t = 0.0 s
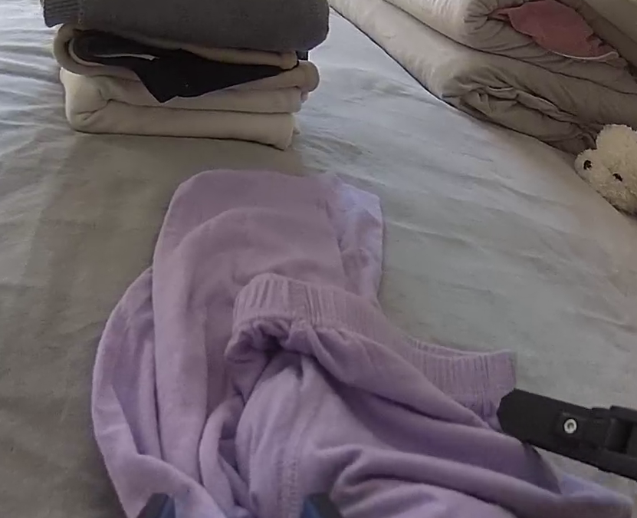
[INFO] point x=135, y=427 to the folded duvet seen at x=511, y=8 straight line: 29.0 in
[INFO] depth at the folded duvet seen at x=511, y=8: 27.7 in
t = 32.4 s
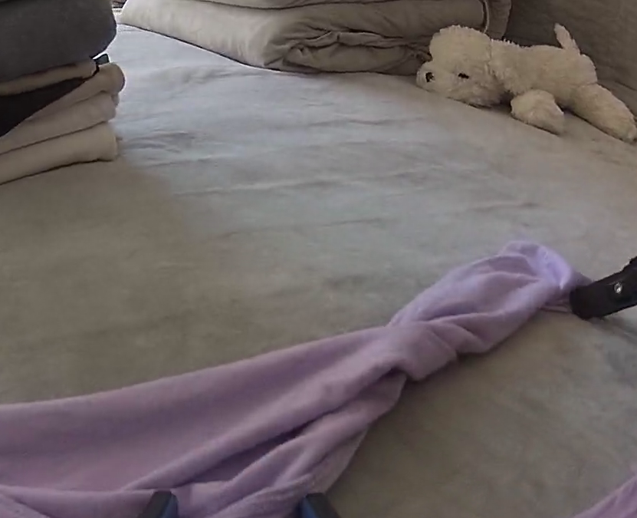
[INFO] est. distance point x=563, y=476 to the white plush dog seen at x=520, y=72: 25.5 in
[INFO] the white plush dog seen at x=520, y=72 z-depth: 28.7 in
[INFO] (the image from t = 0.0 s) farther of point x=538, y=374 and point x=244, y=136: Point x=244, y=136
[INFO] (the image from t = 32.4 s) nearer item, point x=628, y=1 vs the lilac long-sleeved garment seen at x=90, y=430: The lilac long-sleeved garment seen at x=90, y=430
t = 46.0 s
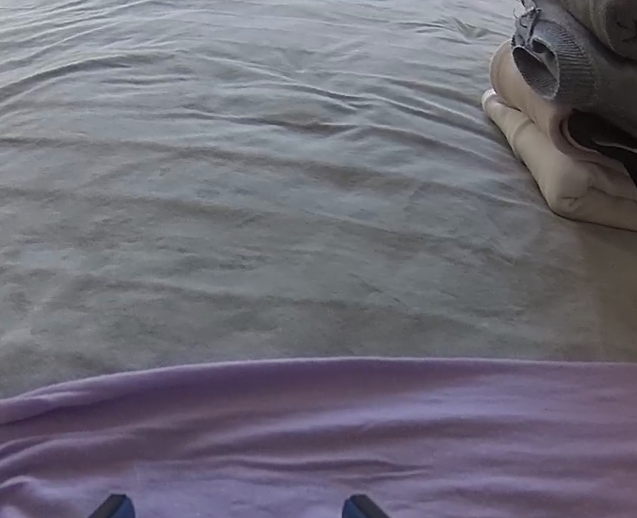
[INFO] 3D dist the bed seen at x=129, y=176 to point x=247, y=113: 4.4 in
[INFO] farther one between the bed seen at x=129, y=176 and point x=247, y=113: Point x=247, y=113
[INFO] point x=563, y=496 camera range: 7.5 in
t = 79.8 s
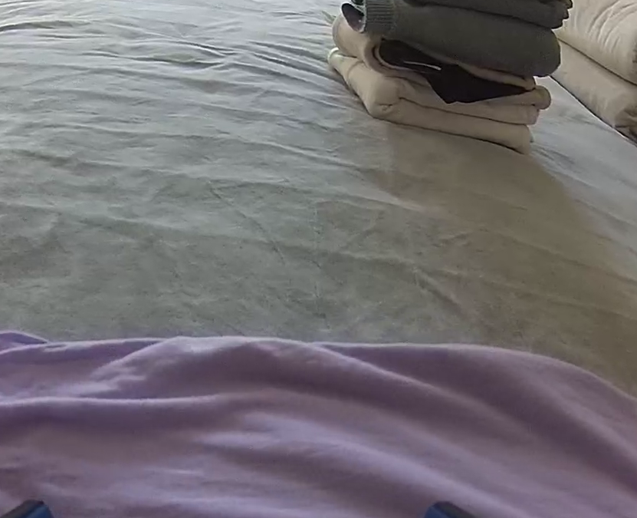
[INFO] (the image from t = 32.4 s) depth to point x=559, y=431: 9.3 in
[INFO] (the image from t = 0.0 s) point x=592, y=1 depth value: 26.3 in
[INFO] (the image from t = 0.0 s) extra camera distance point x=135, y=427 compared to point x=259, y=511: 1.2 in
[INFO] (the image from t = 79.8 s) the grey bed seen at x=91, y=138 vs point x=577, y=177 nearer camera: The grey bed seen at x=91, y=138
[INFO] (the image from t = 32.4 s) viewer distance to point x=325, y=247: 13.6 in
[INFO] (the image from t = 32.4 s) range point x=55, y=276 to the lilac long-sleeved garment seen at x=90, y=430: 5.1 in
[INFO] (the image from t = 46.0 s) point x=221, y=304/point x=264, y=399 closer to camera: Point x=264, y=399
